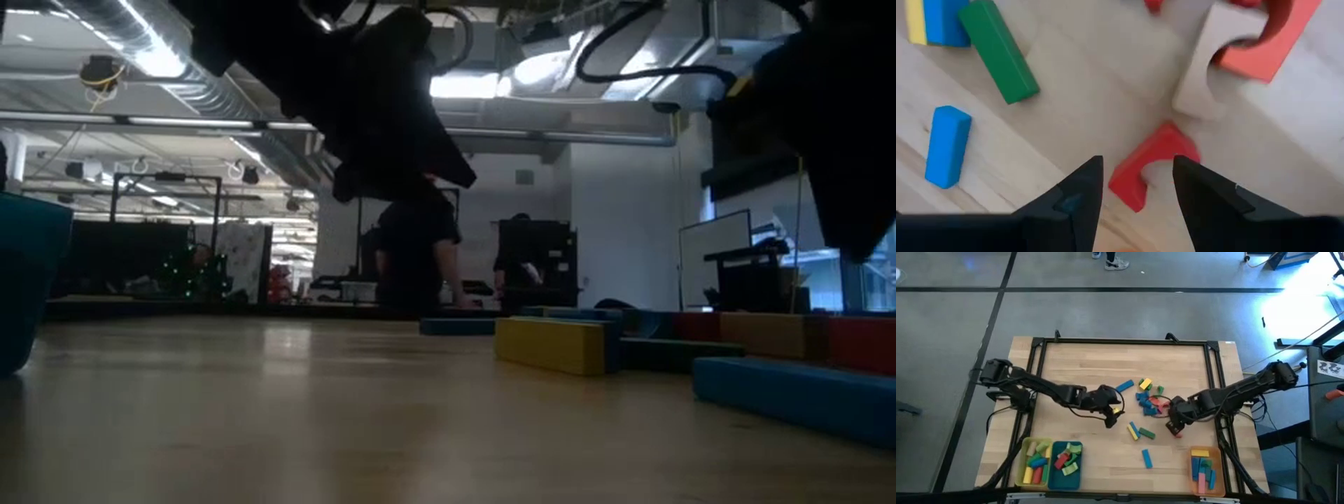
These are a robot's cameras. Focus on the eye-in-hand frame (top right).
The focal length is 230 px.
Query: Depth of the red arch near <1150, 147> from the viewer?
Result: 14.9 centimetres, roughly.
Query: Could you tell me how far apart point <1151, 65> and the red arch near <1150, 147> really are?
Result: Just about 5.8 centimetres.
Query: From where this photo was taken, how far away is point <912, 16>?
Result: Somewhere near 16.2 centimetres.
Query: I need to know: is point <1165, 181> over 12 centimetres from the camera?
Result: Yes
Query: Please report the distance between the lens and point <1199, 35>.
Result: 12.8 centimetres.
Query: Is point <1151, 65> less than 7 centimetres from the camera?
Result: No
